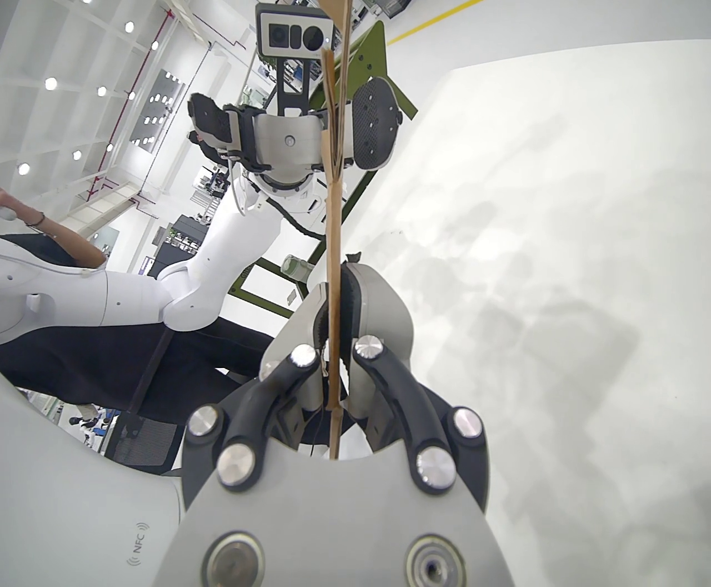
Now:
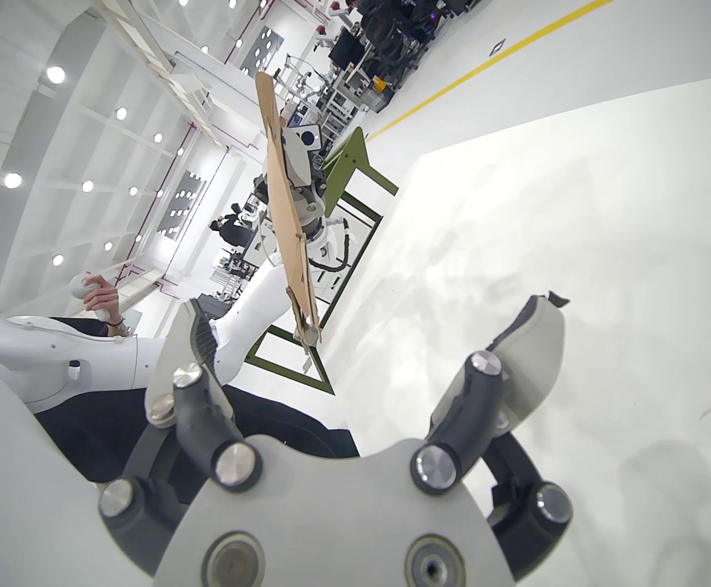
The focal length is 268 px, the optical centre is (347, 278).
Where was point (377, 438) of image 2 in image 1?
hidden
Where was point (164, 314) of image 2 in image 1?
[142, 235]
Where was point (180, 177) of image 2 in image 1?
[154, 77]
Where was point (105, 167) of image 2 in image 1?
[70, 61]
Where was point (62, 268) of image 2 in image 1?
[29, 178]
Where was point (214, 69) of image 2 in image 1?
out of view
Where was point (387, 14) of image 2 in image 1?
out of view
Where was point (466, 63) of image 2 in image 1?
out of view
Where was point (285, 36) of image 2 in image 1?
out of view
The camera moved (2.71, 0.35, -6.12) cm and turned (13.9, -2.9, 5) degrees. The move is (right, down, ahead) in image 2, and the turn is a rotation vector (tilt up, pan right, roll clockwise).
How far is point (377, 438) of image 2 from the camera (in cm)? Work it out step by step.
In image 1: hidden, so can't triangulate
Depth ≈ 40.7 cm
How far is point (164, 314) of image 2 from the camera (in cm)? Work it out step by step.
In image 1: (142, 235)
Lens distortion: small
With the camera's turn undone = (142, 235) rotated by (-13.9, 2.9, -5) degrees = (163, 318)
Disparity in y = 318 - 314 = 4 px, too small to triangulate
Depth ≈ 529.5 cm
